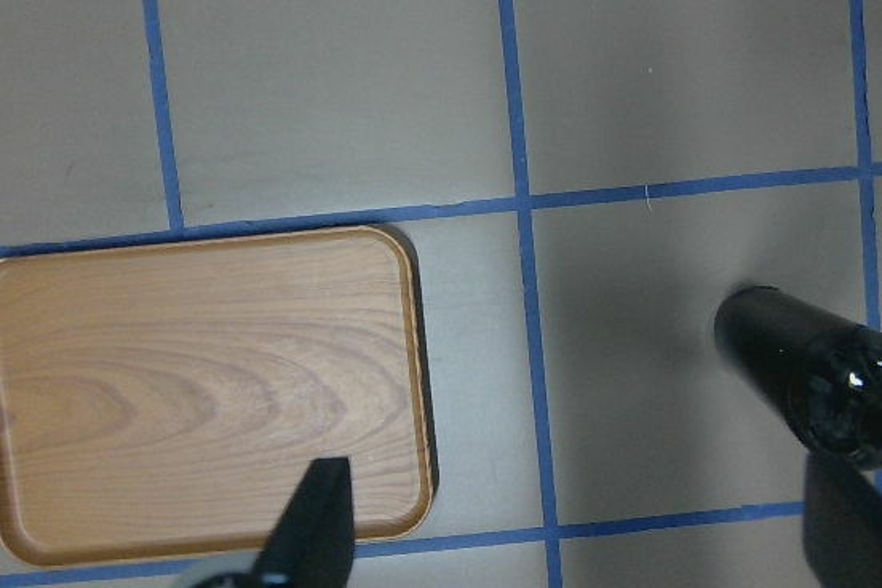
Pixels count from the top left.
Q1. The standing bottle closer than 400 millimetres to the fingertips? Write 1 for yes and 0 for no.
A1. 1

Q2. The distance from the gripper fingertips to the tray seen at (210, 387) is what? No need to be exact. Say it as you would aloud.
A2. four hundred thirty-three millimetres

